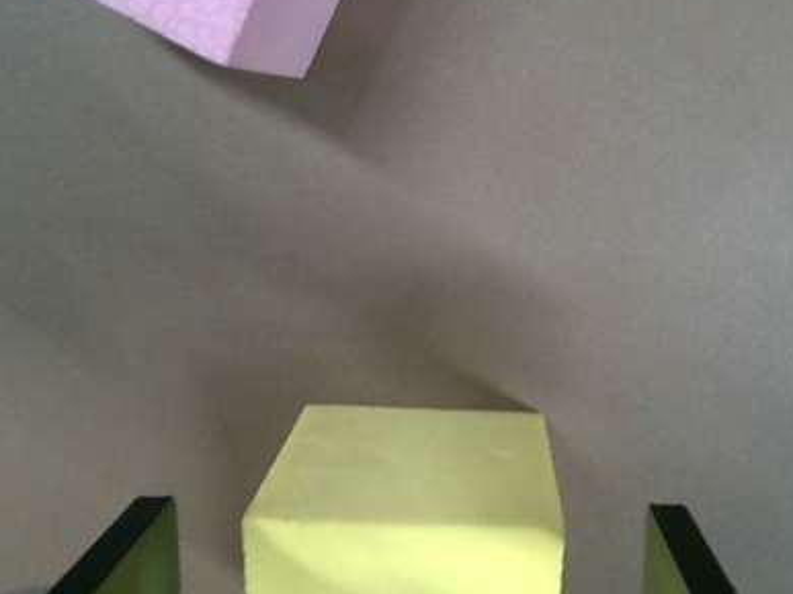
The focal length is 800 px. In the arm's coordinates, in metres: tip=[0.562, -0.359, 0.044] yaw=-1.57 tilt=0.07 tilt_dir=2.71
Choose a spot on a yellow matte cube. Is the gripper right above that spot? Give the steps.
Yellow matte cube: pixel (404, 570)
Spot straight below the gripper: (413, 542)
Offset right in the picture ≈ -0.001 m
Offset up in the picture ≈ 0.000 m
Picture right, in the arm's axes = (cos(yaw), sin(yaw)) = (cos(-1.57), sin(-1.57)) = (0.001, -1.000)
Picture up, in the arm's axes = (-sin(yaw), cos(yaw)) = (1.000, 0.001)
Move = offset right * picture right + offset up * picture up = -0.001 * (0.001, -1.000) + 0.000 * (1.000, 0.001) = (0.000, 0.001) m
Target = tip + move = (0.562, -0.359) + (0.000, 0.001) = (0.562, -0.358) m
Distance to move = sqrt(0.000^2 + 0.001^2) = 0.001 m
Lined up (within 0.02 m)? 0.001 < 0.02, so yes
